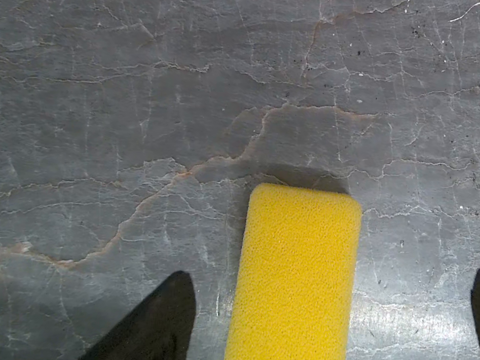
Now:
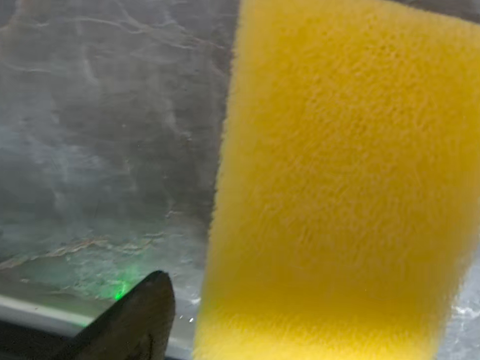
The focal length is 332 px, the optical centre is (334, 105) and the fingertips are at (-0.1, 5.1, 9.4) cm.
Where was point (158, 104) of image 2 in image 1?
[199, 249]
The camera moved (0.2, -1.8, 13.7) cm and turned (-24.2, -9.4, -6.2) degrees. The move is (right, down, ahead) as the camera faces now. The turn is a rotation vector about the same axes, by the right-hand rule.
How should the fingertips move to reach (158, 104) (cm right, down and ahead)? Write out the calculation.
In image 1: (199, 249)
Lens distortion: small
Corrected for the turn = (199, 249) rotated by (24.2, 9.4, 6.2) degrees = (261, 87)
Parallax in x = 261 − 158 = 103 px
Pixels from centre = 261 − 334 = -73 px
Depth = (focal length × move right − pixels from centre × move ahead) ÷ parallax = (332 × 0.2 − (-73) × 13.7) ÷ 103 = (66.4 − (-1000.1)) ÷ 103 = 1066.5 ÷ 103 = 10.4 cm
Right of the camera = (x − centre x) × depth ÷ focal length = (158 − 334) × 10.4 ÷ 332 = -5.5 cm
Down from the camera = (y − centre y) × depth ÷ focal length = (104 − 105) × 10.4 ÷ 332 = 0.0 cm
From the fingertips = (right, down, depth) − fingertips = (-5.5, 0.0, 10.4) − (-0.1, 5.1, 9.4) = (-5.4, -5.1, 1.0) cm
Between the fingers? no
